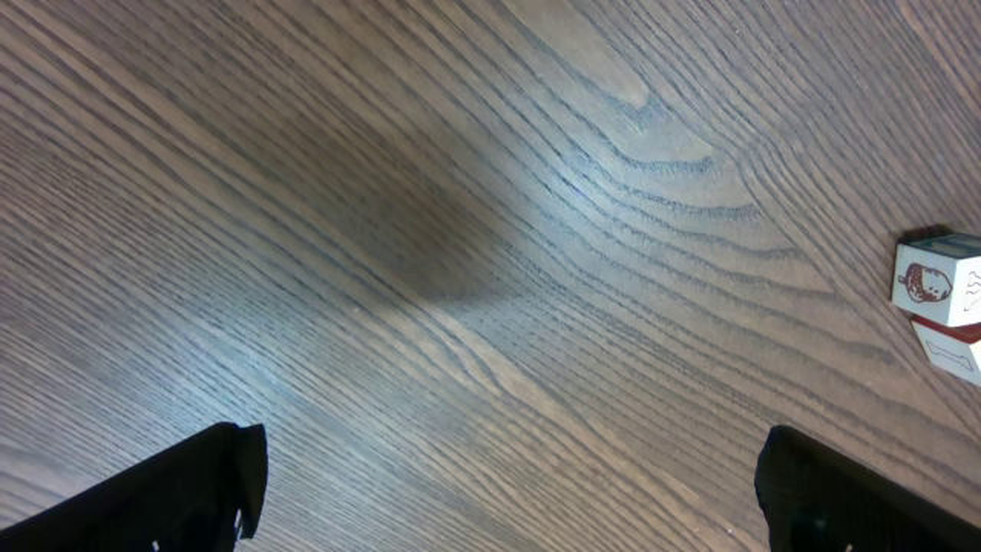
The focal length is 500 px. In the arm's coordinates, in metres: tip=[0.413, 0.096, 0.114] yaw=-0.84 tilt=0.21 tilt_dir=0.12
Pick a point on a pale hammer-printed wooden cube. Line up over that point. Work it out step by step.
Pale hammer-printed wooden cube: at (938, 261)
Spot straight below the gripper: (455, 277)
Offset right in the image ≈ 0.201 m
Offset up in the image ≈ 0.010 m
Image right, in the arm's axes = (cos(yaw), sin(yaw)) = (cos(-0.84), sin(-0.84)) = (0.667, -0.745)
Image up, in the arm's axes = (-sin(yaw), cos(yaw)) = (0.745, 0.667)
Move = offset right × image right + offset up × image up = 0.201 × (0.667, -0.745) + 0.010 × (0.745, 0.667) = (0.142, -0.143) m
New position = tip + move = (0.413, 0.096) + (0.142, -0.143) = (0.555, -0.047) m
Length of the move = √(0.142² + (-0.143)²) = 0.202 m
Lined up before the move (within 0.02 m)? 0.202 ≥ 0.02, so no
